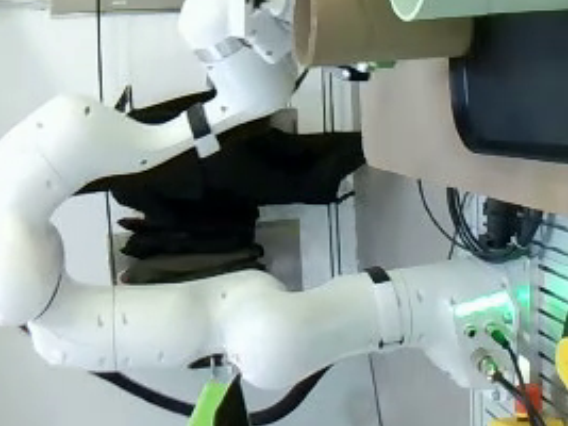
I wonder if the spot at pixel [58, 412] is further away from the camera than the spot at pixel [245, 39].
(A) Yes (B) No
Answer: (A) Yes
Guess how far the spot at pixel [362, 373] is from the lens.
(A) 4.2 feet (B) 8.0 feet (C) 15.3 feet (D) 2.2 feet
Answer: (C) 15.3 feet
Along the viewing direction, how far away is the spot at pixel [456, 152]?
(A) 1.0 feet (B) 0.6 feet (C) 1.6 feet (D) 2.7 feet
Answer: (D) 2.7 feet
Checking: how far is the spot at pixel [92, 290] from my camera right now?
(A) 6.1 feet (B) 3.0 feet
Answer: (B) 3.0 feet
